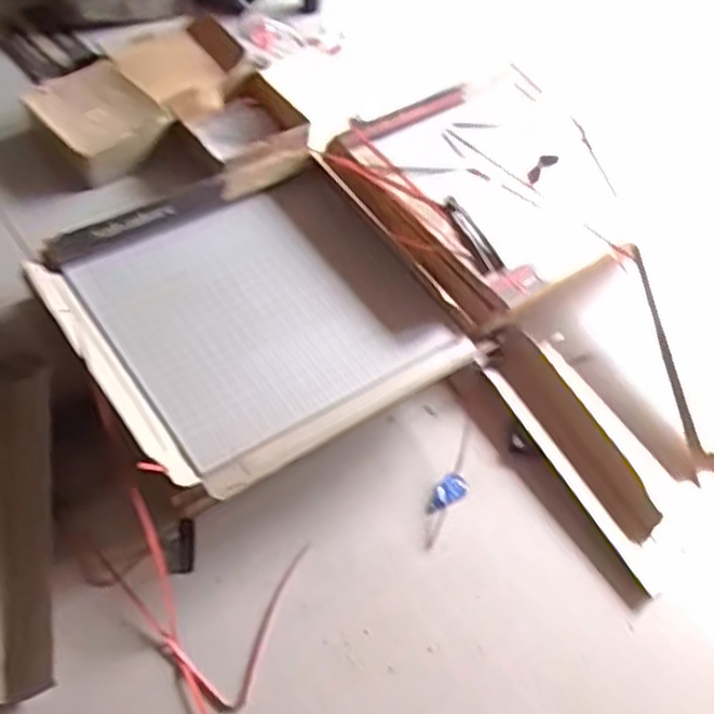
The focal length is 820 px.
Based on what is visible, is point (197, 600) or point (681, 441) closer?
point (197, 600)

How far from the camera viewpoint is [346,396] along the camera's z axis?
1.490 meters

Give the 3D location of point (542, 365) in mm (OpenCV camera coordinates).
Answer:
(371, 18, 1615)

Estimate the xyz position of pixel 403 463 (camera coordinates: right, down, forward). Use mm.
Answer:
(88, 201, 1523)

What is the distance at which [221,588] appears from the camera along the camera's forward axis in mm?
1392

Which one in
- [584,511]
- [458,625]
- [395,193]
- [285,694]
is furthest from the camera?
[395,193]

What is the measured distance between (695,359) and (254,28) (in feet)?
4.632

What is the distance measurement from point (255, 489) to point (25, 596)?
40.6cm

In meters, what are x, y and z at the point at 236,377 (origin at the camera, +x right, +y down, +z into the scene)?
(-0.221, 0.038, 1.505)

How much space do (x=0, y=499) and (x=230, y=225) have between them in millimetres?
671

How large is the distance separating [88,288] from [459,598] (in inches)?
35.90

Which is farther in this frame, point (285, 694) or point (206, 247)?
point (206, 247)

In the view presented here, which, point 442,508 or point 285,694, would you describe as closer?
point 285,694

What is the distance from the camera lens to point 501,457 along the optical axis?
157.4 centimetres

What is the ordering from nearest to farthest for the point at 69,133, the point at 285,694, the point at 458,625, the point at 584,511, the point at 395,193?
the point at 285,694
the point at 458,625
the point at 584,511
the point at 395,193
the point at 69,133

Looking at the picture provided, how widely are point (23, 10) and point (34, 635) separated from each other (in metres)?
1.632

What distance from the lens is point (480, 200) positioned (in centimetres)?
179.3

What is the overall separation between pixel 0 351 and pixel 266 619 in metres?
0.693

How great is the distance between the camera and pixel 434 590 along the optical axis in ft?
4.684

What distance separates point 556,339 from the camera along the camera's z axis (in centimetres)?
166.4

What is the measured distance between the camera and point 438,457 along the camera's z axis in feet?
5.038

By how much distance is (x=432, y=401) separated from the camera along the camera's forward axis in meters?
1.576

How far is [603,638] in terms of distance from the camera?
1.436 meters
